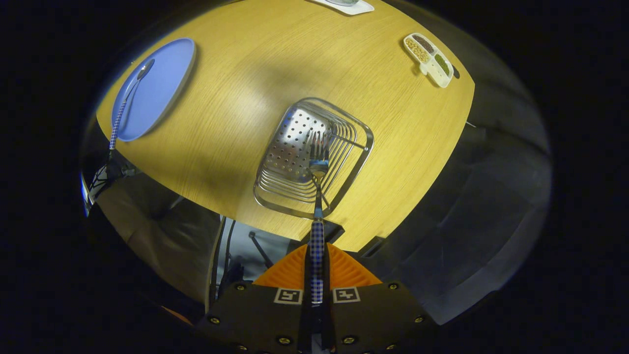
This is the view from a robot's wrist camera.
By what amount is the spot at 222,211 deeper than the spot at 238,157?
About 1.2 in.
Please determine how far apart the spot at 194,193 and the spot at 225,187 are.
About 2.4 in.
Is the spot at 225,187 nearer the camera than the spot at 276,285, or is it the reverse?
The spot at 276,285.
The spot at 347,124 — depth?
About 8.1 in.
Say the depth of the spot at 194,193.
About 7.8 in.
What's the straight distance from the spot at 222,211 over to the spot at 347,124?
About 9.6 in.
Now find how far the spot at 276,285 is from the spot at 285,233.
About 8.1 in.
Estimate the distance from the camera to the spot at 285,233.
About 10.9 in.
